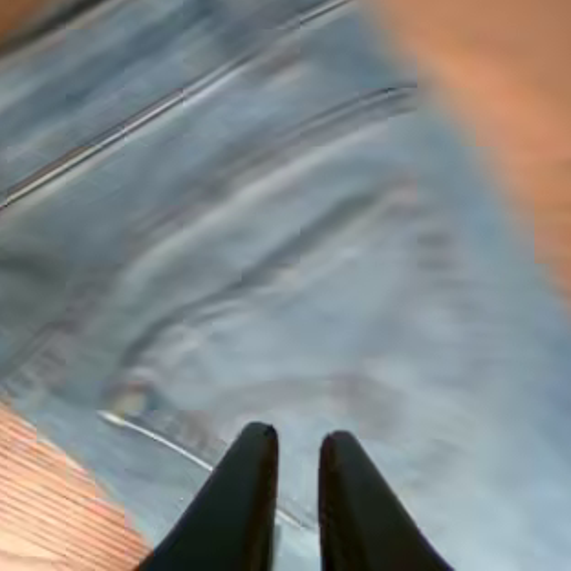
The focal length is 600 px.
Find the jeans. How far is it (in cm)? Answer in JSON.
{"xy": [180, 215], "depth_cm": 23.9}
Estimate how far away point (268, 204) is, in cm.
24.8
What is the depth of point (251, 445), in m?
0.08
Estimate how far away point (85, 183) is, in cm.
22.8
